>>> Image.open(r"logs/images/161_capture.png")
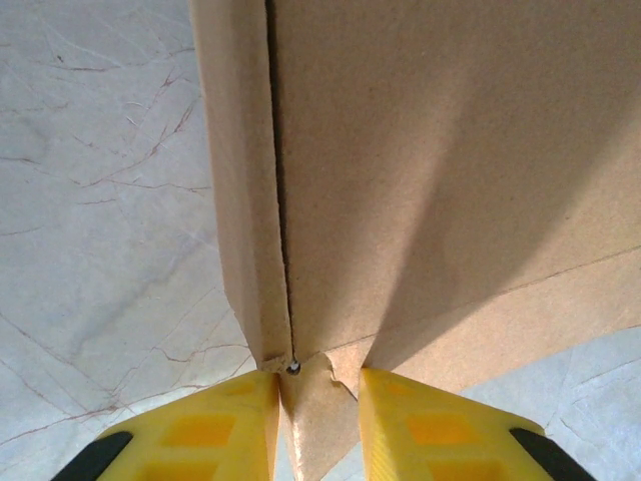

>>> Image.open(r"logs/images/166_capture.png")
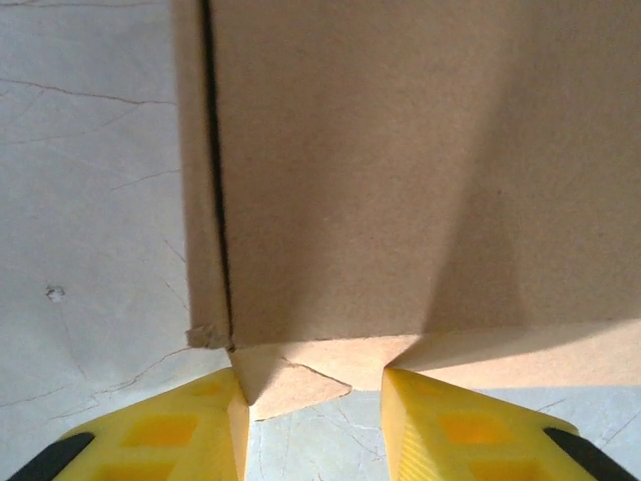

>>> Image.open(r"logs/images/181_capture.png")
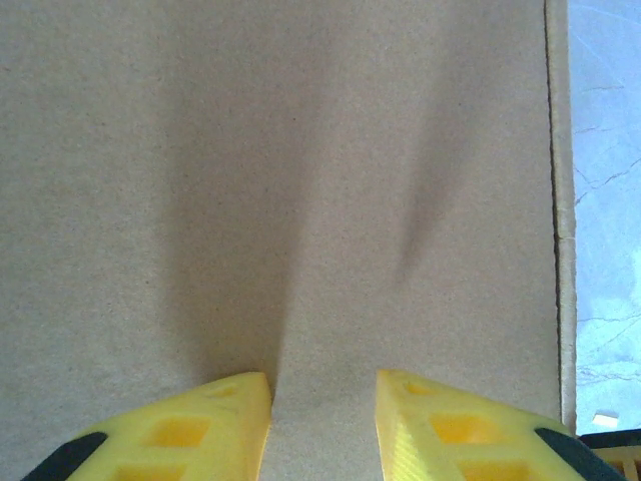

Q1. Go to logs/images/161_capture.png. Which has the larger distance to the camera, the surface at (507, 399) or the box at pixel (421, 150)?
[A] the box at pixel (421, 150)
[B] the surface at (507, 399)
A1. [B] the surface at (507, 399)

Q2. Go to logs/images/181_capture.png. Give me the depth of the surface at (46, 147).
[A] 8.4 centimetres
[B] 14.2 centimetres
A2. [A] 8.4 centimetres

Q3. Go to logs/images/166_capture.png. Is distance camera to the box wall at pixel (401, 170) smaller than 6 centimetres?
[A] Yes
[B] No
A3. [B] No

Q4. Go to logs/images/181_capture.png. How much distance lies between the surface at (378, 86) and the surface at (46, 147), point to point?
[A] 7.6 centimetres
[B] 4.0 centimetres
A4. [A] 7.6 centimetres

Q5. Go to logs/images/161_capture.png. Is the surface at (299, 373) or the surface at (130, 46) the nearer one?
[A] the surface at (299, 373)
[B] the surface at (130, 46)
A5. [A] the surface at (299, 373)

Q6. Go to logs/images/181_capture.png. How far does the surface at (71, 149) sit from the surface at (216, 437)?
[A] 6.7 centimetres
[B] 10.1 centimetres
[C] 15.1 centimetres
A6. [A] 6.7 centimetres

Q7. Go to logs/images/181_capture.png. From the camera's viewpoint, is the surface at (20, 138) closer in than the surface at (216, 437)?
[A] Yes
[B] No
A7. [B] No

